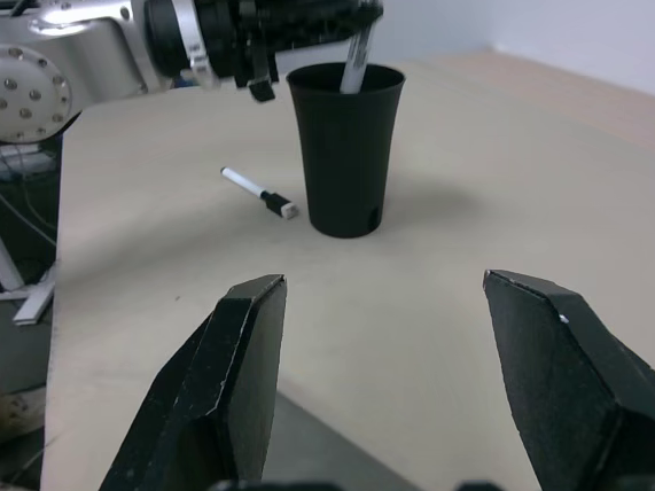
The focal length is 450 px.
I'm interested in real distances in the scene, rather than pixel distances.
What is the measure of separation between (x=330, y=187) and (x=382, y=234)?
0.064 meters

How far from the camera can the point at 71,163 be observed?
43.3cm

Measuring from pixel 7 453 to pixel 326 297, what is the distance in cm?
97.5

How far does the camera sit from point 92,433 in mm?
208

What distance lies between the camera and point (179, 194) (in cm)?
38.5

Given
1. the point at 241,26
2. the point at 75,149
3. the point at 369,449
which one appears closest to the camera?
the point at 369,449

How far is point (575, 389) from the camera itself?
0.066 metres

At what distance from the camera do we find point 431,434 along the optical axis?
0.672 ft

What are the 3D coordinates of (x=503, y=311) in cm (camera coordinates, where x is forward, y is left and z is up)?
(9.4, -3.7, -1.4)

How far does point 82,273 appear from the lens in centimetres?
29.8

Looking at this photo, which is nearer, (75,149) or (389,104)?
(389,104)

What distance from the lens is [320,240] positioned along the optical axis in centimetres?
33.1

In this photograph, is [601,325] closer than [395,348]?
Yes

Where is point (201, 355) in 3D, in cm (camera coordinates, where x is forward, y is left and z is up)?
(6.9, 1.9, -1.7)

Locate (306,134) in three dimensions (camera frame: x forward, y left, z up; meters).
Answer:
(0.277, 0.012, 0.068)

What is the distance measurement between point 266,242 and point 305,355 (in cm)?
10.9

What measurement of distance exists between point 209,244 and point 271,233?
0.045 m

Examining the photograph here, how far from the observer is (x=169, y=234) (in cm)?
33.6

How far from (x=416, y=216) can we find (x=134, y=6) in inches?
9.38

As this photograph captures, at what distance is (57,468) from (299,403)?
0.106 m

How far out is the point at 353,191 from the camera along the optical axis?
0.301 metres

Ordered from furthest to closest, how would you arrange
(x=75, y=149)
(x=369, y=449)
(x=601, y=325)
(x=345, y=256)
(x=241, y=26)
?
1. (x=75, y=149)
2. (x=345, y=256)
3. (x=241, y=26)
4. (x=369, y=449)
5. (x=601, y=325)
